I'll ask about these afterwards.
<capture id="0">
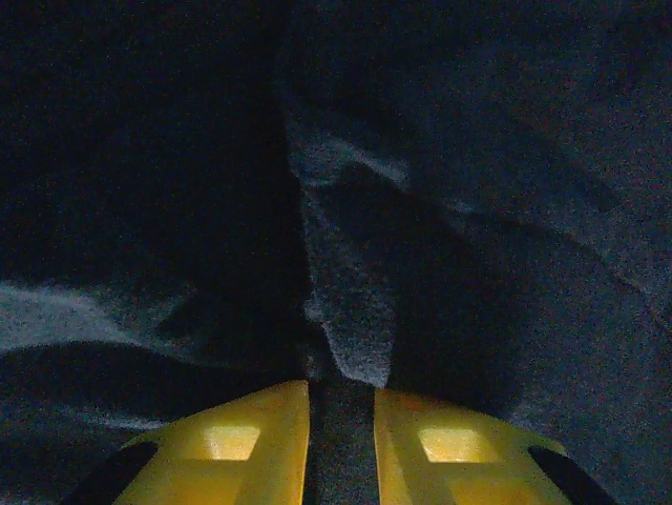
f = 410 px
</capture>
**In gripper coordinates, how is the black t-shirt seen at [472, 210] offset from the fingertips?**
Should be 2.8 cm right, 4.1 cm up and 1.5 cm forward.

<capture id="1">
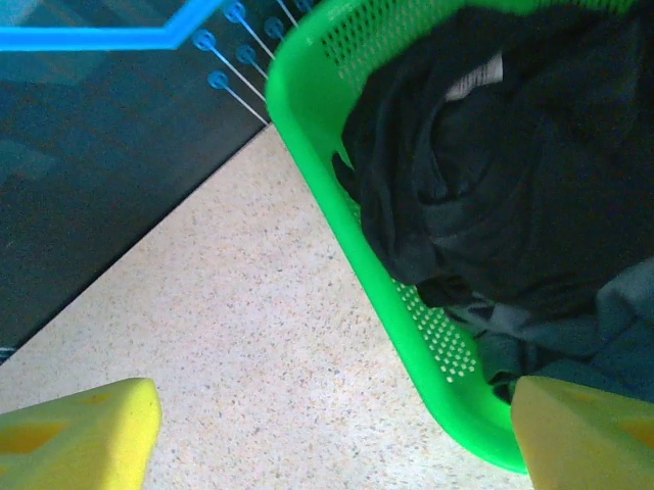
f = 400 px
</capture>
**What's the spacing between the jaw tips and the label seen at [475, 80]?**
22.4 cm, roughly.

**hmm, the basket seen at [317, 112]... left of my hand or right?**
Left, no doubt.

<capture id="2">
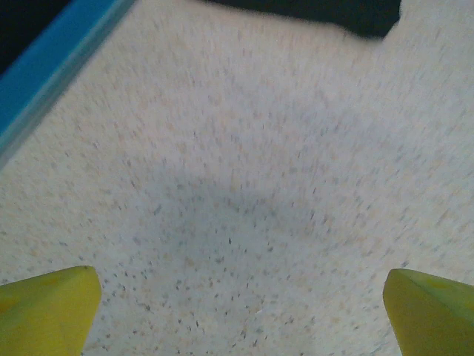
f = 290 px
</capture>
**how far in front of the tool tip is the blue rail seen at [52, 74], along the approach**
21.5 cm more.

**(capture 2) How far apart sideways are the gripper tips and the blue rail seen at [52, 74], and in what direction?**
Estimate: 18.1 cm left.

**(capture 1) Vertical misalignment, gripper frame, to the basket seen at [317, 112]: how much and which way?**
Should be 2.4 cm up.

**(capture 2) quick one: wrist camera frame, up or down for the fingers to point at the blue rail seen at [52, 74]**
Shift up, then it points at the blue rail seen at [52, 74].

